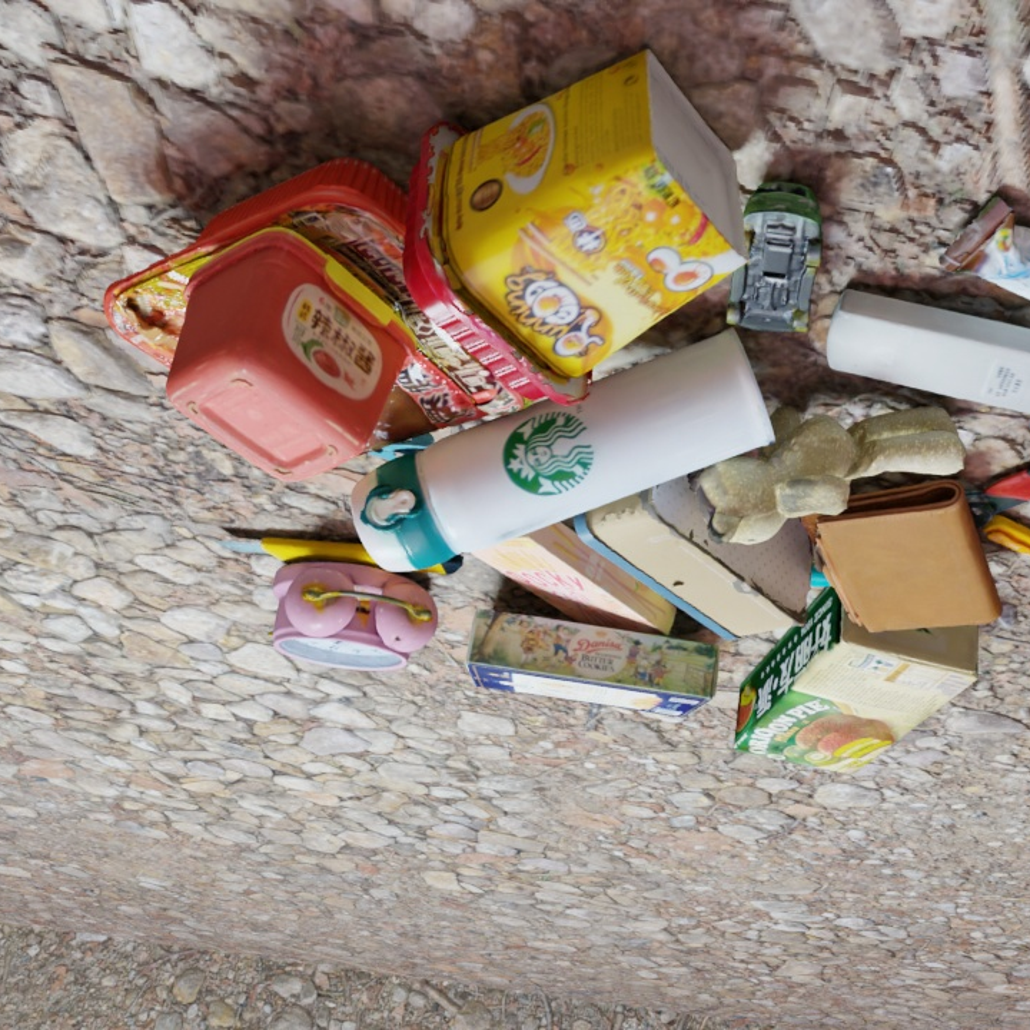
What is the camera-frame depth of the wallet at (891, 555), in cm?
85.2
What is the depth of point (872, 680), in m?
1.001
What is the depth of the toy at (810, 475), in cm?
74.1
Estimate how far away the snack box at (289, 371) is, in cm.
58.6
